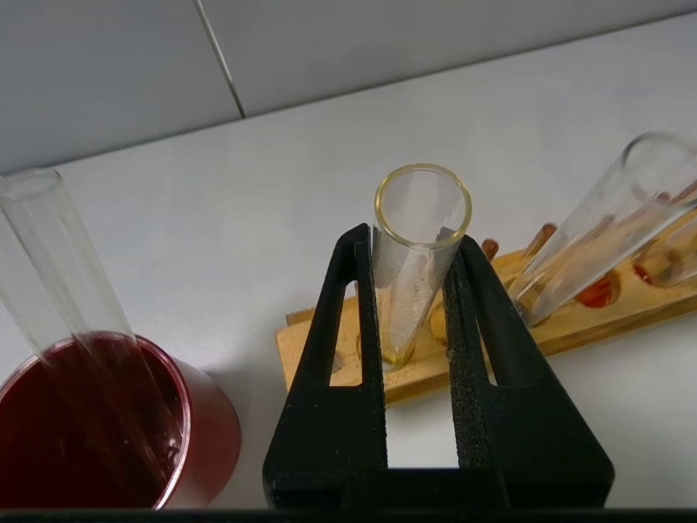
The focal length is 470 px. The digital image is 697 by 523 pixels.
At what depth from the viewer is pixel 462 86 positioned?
1.118 feet

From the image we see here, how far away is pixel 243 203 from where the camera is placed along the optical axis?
0.315 m

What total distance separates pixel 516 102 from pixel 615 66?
0.276 ft

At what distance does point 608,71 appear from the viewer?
33.7 centimetres

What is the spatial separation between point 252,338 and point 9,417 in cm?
12.0

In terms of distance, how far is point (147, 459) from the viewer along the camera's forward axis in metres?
0.217

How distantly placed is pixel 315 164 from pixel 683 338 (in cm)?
25.0

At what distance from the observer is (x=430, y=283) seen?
0.118 m

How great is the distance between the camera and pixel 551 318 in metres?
0.184

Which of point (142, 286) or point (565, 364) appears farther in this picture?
point (142, 286)

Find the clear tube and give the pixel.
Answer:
(407, 290)

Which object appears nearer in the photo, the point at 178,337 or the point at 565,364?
the point at 565,364

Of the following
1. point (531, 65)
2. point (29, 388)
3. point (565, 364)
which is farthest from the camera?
point (531, 65)

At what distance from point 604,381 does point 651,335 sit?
4.1 cm

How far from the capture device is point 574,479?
6.5 centimetres

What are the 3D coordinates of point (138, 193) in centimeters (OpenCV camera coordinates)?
(-14.3, -4.6, 32.4)

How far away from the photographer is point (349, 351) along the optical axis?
7.21 inches

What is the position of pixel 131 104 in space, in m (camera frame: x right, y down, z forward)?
(-0.141, -0.102, 0.308)
